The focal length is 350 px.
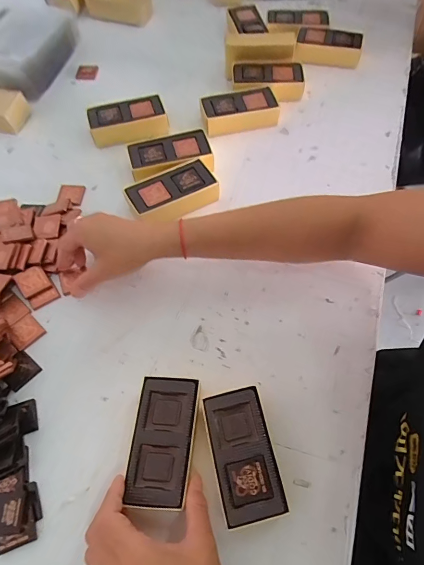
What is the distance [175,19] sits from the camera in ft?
2.500

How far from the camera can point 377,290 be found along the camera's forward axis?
0.413 meters

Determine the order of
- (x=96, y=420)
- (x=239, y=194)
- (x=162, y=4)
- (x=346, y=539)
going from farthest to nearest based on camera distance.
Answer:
(x=162, y=4), (x=239, y=194), (x=96, y=420), (x=346, y=539)

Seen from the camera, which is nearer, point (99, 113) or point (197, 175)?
point (197, 175)

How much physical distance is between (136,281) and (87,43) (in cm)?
52.3

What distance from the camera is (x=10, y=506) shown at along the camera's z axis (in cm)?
30.6

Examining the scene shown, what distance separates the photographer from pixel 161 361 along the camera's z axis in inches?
15.11

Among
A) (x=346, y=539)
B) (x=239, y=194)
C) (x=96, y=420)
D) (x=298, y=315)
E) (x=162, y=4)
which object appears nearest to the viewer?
(x=346, y=539)

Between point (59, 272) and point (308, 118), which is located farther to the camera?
point (308, 118)

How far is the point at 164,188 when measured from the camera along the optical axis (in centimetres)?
48.4

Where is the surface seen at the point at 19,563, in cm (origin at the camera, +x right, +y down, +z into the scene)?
(-16.5, 24.3, 29.2)

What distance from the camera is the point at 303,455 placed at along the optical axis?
12.64 inches

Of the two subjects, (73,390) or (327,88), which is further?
(327,88)

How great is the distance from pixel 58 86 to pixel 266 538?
2.477ft

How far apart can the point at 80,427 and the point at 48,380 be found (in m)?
0.064

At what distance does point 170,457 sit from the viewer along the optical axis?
1.006ft

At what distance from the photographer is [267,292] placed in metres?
0.422

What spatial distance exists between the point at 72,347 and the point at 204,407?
17.1cm

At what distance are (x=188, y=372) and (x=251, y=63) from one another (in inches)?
21.00

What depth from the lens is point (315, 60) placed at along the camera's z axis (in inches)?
26.62

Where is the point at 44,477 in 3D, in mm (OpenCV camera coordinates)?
(-158, 187, 330)

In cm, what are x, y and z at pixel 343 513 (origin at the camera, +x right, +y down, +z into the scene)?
(12.0, 21.1, 29.2)

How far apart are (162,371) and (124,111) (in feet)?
1.353
